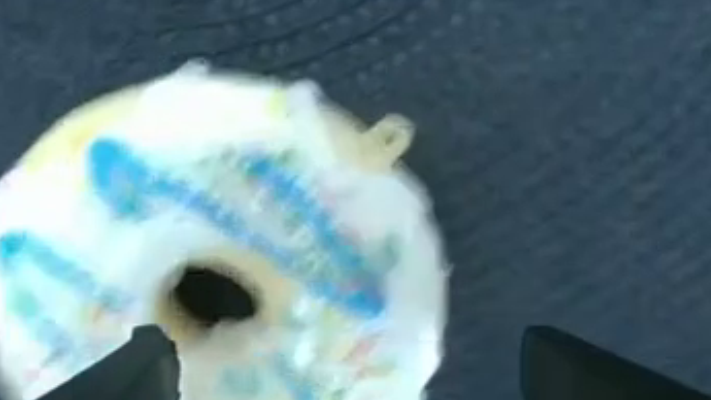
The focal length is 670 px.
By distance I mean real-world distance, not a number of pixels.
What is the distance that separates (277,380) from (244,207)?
0.092 ft

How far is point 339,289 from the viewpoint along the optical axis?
0.325 ft

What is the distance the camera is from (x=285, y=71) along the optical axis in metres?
0.118

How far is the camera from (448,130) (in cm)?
12.3

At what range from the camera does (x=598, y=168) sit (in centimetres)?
12.7

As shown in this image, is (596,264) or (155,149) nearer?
(155,149)

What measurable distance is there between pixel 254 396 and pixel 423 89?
6.0cm

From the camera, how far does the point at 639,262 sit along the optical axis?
0.133 meters

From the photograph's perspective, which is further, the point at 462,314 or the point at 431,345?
the point at 462,314

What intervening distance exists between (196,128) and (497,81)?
5.5cm

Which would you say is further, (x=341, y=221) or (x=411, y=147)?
(x=411, y=147)

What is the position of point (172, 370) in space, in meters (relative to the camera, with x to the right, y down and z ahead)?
(-0.027, 0.025, 0.095)

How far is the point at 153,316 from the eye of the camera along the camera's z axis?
0.099 meters

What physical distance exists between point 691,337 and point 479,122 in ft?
0.205

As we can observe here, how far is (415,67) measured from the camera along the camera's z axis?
119 millimetres

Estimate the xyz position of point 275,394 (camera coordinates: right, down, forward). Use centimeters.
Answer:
(-1.3, 3.0, 10.2)

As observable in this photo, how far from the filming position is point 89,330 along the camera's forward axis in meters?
0.100

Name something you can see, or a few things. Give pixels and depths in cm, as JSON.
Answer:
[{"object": "cream-white donut", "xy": [211, 293], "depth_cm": 10.3}]
